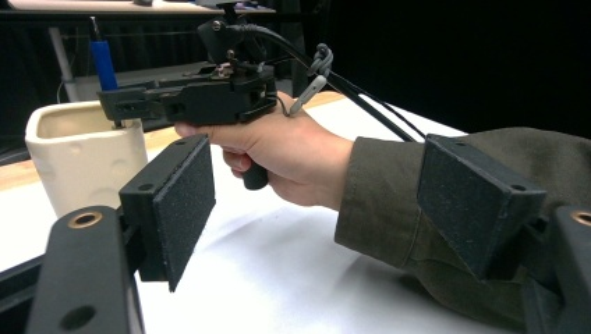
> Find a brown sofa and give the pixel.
can't see any brown sofa
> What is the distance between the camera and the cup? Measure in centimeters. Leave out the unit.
24.5
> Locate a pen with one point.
(105, 64)
